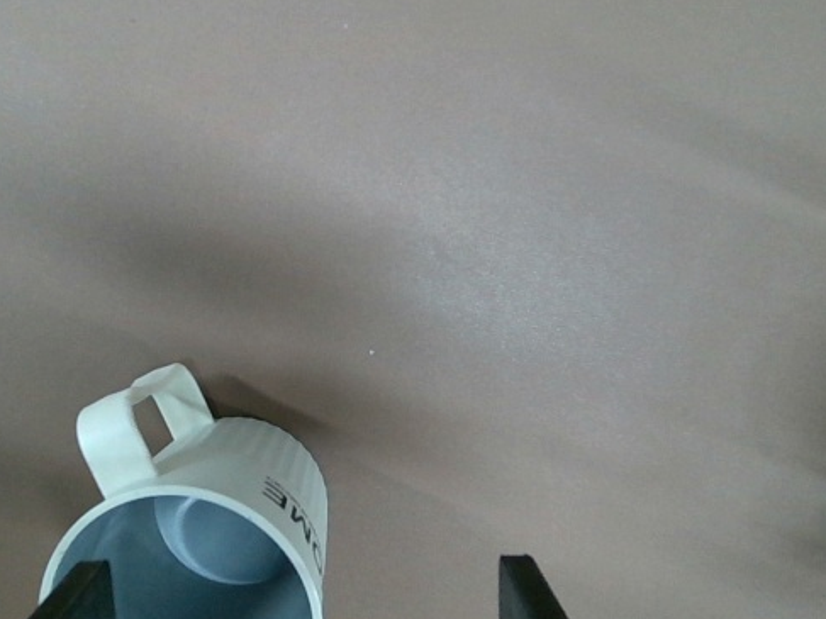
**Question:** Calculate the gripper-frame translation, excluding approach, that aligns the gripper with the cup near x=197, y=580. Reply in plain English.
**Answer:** Jog 2.0 inches left and 2.1 inches down.

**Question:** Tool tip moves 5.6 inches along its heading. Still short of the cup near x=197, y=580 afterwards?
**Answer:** No.

